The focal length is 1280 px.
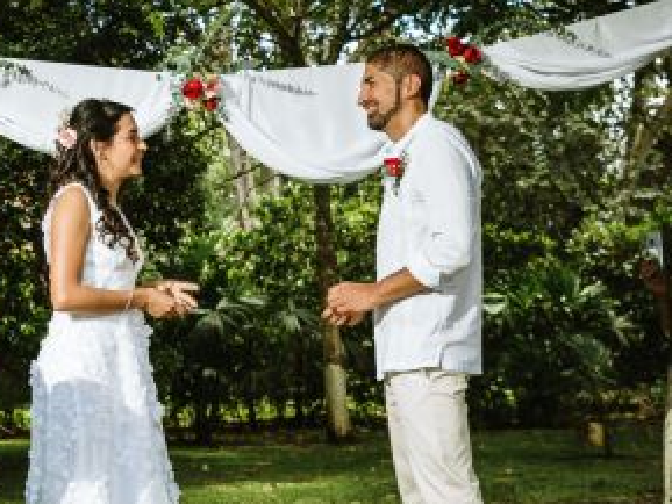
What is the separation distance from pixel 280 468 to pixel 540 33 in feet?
28.0

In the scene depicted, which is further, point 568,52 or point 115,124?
point 568,52

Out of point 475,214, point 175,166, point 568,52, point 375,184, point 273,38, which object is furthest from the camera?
point 375,184

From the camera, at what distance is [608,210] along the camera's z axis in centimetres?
2075

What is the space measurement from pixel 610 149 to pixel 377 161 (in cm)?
1733

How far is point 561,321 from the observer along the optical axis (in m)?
17.3

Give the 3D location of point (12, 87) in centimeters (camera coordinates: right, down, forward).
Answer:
(-144, -74, 564)

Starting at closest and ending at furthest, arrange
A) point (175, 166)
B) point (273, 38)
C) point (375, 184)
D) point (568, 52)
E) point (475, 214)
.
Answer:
1. point (475, 214)
2. point (568, 52)
3. point (175, 166)
4. point (273, 38)
5. point (375, 184)

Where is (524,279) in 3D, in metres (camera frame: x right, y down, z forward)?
(2.45, 0.38, 17.58)

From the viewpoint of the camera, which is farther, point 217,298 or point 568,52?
point 217,298

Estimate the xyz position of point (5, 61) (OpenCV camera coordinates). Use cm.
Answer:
(-148, -86, 564)

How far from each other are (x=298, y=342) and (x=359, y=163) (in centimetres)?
1218

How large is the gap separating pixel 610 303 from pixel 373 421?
3.82 m

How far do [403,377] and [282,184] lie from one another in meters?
16.5

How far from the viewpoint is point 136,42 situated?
12.1m

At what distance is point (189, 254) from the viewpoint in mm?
17918

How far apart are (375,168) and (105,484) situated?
242cm

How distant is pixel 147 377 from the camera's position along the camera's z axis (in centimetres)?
466

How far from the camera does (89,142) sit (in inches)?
185

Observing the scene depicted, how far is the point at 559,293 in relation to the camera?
56.5 feet

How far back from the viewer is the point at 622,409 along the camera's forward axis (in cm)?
1982

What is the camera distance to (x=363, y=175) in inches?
250
